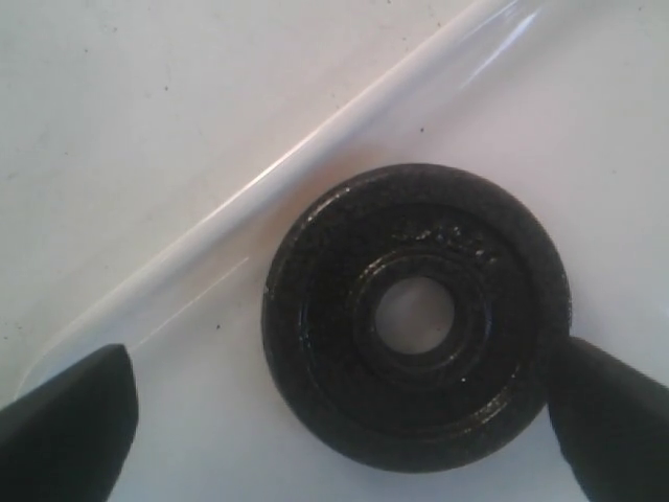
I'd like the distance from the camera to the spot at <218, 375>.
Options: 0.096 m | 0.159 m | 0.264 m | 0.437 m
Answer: 0.159 m
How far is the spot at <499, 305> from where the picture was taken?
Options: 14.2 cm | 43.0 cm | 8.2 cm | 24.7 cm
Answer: 14.2 cm
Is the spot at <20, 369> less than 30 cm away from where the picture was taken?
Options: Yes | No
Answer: Yes
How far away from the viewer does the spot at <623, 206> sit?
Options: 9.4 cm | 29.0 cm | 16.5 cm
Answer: 16.5 cm
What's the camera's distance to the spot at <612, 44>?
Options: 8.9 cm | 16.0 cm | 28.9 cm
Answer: 16.0 cm
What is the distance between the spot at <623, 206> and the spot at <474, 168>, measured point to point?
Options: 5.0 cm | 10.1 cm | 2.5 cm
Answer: 5.0 cm
